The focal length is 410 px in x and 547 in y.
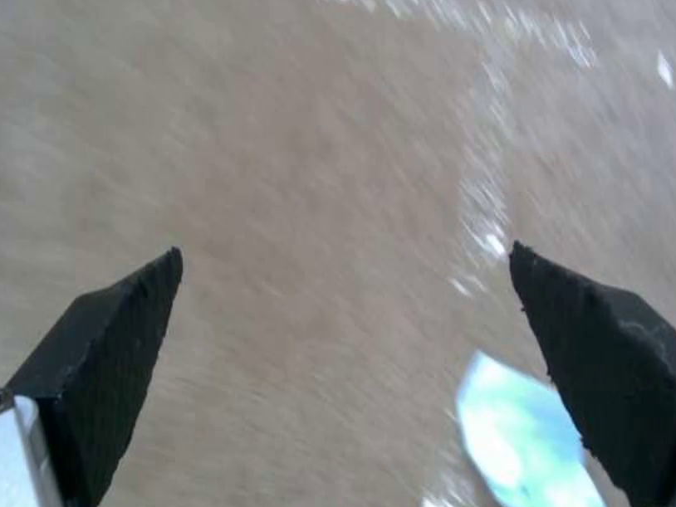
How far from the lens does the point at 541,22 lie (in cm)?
50.6

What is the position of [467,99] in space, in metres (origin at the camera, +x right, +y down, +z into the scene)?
(0.143, -0.129, 0.464)

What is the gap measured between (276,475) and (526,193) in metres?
0.325

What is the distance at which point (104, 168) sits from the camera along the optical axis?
1.320 feet

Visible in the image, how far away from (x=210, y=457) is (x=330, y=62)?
33.4 centimetres

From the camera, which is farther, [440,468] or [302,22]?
[302,22]

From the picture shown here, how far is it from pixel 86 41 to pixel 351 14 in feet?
1.002

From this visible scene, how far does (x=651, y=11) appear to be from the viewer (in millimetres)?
525

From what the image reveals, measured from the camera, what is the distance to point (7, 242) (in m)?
0.371

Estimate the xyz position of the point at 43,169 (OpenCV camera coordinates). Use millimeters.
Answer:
(-300, -64, 396)

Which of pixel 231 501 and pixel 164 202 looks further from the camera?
pixel 164 202

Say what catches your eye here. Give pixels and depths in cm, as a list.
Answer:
- blue mask (521, 444): 34.2 cm

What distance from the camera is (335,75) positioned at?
0.459m

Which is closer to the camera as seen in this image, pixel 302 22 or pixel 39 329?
pixel 39 329

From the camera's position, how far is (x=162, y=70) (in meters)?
0.443

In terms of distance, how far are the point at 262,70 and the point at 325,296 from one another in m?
0.210

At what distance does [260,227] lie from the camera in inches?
15.62

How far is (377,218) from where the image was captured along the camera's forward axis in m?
0.410
